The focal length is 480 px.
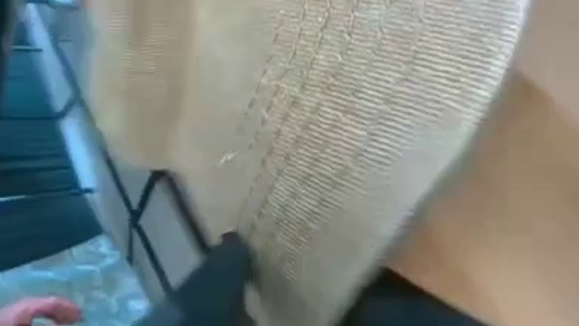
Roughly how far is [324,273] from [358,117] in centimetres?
3.1

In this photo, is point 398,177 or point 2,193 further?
point 2,193

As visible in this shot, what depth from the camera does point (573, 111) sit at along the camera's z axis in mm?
112

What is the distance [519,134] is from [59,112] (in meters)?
3.180

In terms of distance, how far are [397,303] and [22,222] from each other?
2.648 meters

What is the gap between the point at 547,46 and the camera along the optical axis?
0.115m

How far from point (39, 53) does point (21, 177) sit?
3.068 feet

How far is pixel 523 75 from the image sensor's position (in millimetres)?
119

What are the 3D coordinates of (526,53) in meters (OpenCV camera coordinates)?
(0.055, -0.026, 0.118)

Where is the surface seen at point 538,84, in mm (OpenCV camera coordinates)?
(57, -18, 117)

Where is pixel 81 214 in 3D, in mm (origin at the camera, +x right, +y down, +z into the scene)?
(-1123, 277, 2496)

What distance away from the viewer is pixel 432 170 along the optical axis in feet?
0.271

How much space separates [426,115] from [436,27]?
0.048ft

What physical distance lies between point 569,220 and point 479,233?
0.86 inches

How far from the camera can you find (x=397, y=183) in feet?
0.280

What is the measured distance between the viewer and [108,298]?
2150 millimetres

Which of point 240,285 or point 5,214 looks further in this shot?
point 5,214

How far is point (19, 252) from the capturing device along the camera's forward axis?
2146mm

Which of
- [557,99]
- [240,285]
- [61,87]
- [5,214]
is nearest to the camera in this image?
[240,285]

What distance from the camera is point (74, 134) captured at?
2.800 metres

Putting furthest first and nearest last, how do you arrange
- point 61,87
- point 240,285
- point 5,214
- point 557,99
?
point 61,87
point 5,214
point 557,99
point 240,285

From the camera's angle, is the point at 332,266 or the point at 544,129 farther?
the point at 544,129

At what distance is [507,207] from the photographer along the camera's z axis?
125 millimetres
